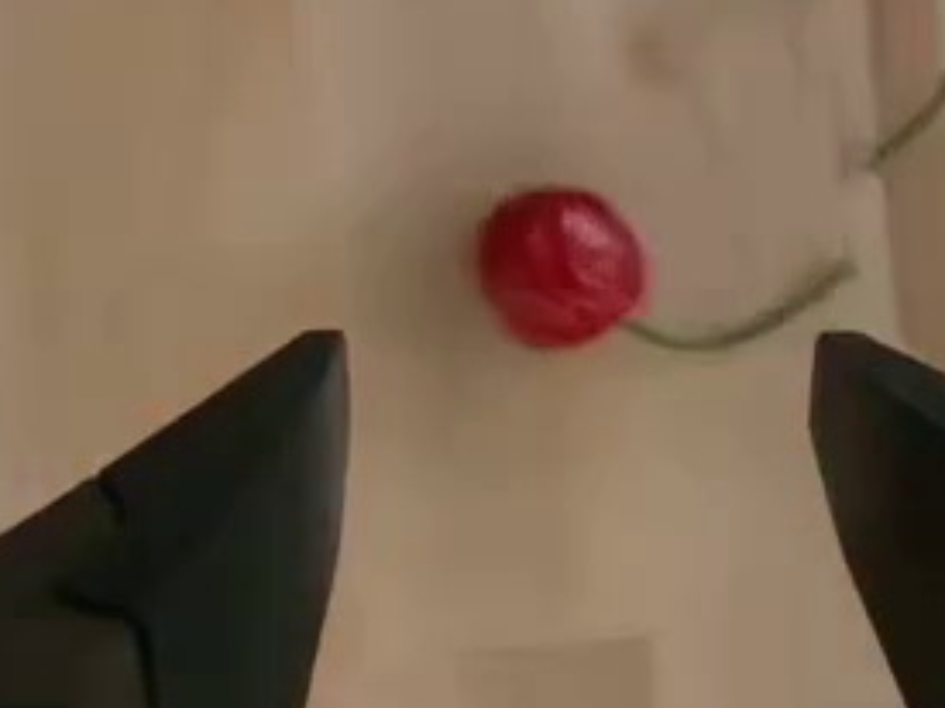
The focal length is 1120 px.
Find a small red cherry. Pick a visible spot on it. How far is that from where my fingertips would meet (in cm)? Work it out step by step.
Where the fingertips would meet: at (616, 385), depth ≈ 10.9 cm
Small red cherry: at (558, 245), depth ≈ 16.4 cm
Ahead = object depth - fingertip depth = 16.4 - 10.9 = 5.5 cm
Right of the fingertips ≈ -0.3 cm
Down from the fingertips ≈ -1.1 cm
Total distance = sqrt(ahead^2 + right^2 + down^2) = sqrt(5.5^2 + (-0.3)^2 + (-1.1)^2) = 5.6 cm
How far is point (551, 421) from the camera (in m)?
0.173
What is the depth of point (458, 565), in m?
0.173
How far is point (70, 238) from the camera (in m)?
0.172
